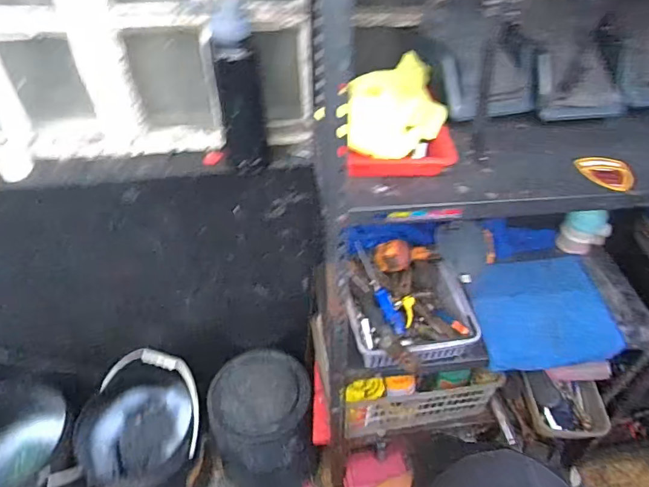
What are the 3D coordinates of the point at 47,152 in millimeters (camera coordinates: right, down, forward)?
(-518, -171, 904)

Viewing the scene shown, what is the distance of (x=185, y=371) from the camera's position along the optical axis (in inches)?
49.18

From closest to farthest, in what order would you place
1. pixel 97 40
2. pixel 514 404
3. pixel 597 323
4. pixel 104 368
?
pixel 97 40 < pixel 597 323 < pixel 514 404 < pixel 104 368

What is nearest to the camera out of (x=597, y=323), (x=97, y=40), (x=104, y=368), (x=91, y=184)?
(x=97, y=40)

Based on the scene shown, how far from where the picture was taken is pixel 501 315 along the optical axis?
1.191 meters

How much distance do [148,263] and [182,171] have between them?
0.969 feet

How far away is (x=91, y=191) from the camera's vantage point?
2.951ft

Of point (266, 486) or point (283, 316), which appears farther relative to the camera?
point (266, 486)

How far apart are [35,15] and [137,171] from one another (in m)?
0.284

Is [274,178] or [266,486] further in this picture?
[266,486]

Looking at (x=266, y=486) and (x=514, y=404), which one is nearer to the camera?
(x=514, y=404)

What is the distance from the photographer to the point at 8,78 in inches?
32.45

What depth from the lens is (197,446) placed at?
1.233 m

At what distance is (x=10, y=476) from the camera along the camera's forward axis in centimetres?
134.2

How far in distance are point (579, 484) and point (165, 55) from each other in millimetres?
1614

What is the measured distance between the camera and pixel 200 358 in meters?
1.253

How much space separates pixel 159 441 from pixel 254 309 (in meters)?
0.475

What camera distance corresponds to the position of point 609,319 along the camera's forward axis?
3.195 feet

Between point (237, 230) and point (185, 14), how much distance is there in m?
0.424

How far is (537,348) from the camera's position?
1143 millimetres

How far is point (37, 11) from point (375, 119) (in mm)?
555

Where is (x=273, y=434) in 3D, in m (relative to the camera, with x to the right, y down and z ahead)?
(-0.128, 0.485, 1.214)

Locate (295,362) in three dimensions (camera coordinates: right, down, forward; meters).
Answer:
(-0.077, 0.318, 1.271)
